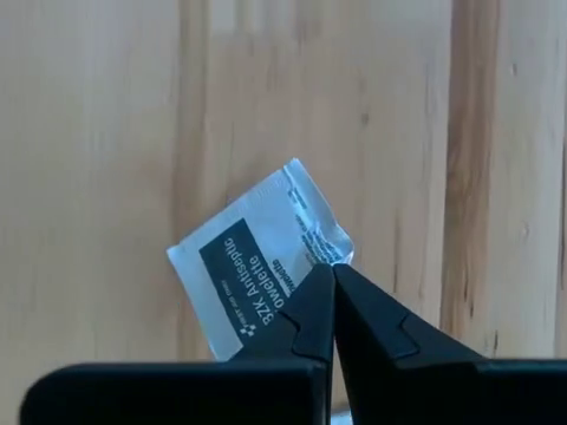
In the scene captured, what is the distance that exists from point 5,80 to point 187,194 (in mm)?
71

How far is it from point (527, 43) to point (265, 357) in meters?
0.14

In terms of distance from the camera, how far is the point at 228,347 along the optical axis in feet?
0.41

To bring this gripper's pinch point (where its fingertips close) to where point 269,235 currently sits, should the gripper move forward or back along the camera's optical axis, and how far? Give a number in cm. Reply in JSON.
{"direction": "forward", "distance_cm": 1.8}

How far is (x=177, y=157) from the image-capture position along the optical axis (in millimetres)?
131

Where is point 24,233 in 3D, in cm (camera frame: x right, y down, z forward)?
(-8.7, 0.7, 13.2)

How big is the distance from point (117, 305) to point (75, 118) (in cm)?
6.5

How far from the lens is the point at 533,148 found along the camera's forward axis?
0.13 metres

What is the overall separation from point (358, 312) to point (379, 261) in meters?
0.06

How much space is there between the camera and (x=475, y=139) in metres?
0.13

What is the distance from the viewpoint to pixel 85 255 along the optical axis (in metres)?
0.13

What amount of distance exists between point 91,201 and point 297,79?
0.08 meters

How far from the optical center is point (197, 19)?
0.427 feet

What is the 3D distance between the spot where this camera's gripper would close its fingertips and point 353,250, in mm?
23

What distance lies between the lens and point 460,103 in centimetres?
13.0

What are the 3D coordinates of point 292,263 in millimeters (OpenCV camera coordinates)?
(3, 17, 124)

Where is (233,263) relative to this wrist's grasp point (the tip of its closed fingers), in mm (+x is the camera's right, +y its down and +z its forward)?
(-32, -2, 19)

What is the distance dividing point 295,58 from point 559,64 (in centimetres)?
9.3

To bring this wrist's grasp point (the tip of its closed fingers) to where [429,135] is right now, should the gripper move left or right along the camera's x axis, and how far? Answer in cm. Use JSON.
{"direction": "right", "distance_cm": 3.5}

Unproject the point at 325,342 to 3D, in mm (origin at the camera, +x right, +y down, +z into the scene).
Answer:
(7, 22, 63)

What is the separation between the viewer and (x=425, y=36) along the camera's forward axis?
0.13m

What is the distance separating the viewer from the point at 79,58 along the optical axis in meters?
0.13
